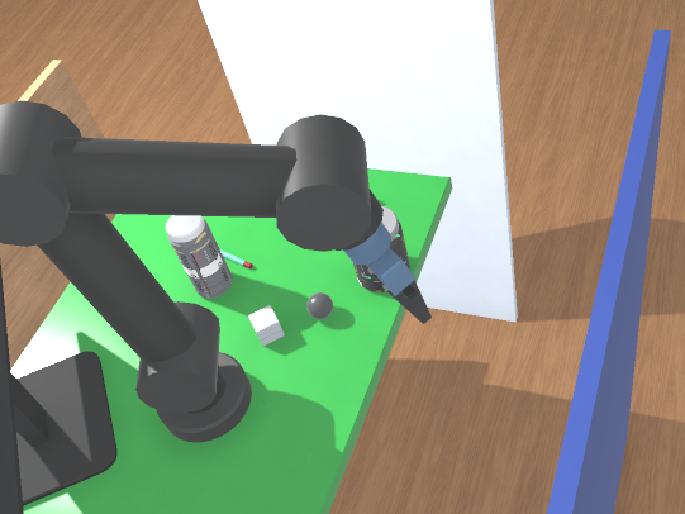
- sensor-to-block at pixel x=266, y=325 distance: 1.23 m
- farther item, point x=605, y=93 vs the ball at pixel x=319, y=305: Point x=605, y=93
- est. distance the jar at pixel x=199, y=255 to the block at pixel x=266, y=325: 0.15 m
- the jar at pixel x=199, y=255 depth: 1.26 m
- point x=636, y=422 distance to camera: 1.89 m
